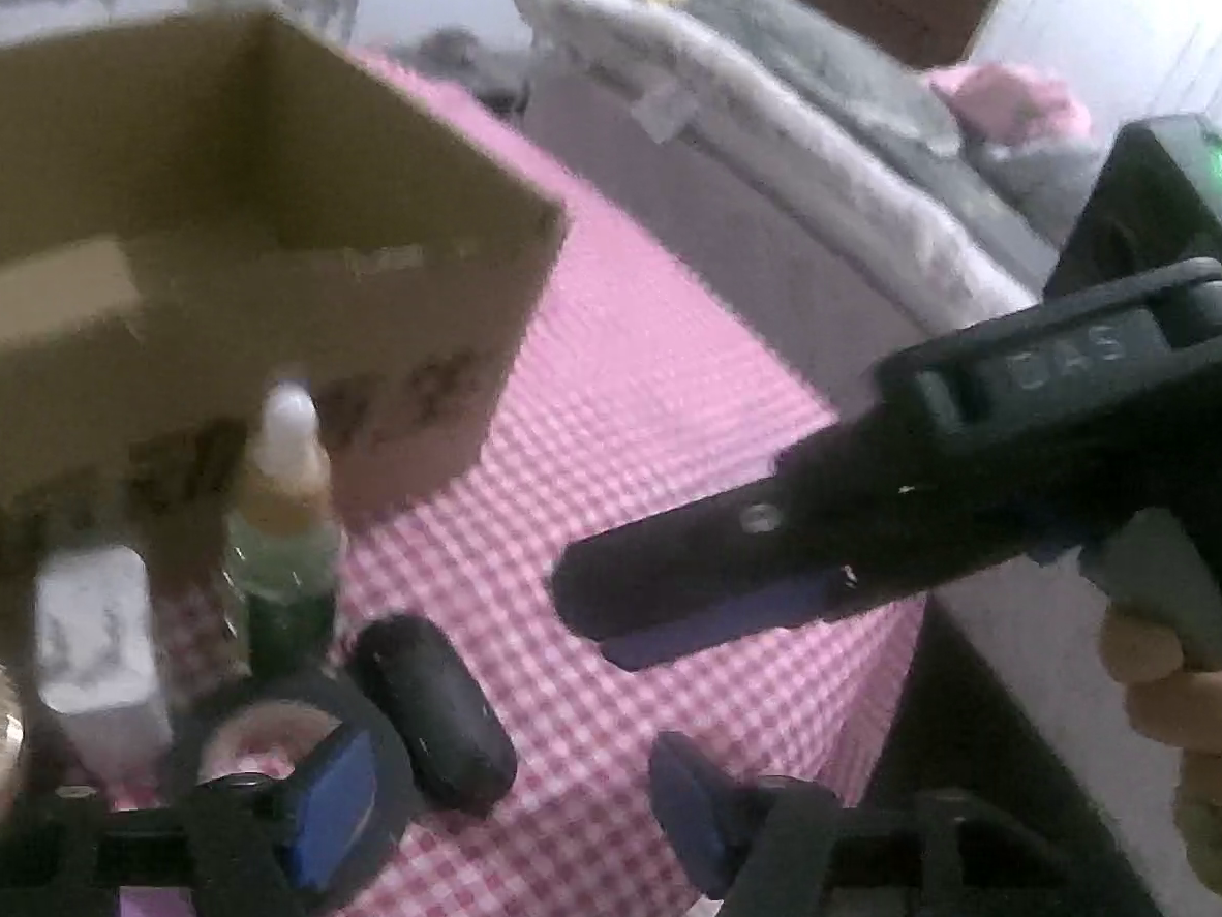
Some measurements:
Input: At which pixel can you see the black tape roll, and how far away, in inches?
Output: (273, 721), 7.6 inches
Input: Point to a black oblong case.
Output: (433, 710)
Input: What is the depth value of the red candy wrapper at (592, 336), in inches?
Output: red candy wrapper not visible
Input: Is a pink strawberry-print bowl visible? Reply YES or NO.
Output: NO
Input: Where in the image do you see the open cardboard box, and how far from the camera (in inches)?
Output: (118, 224), 11.9 inches
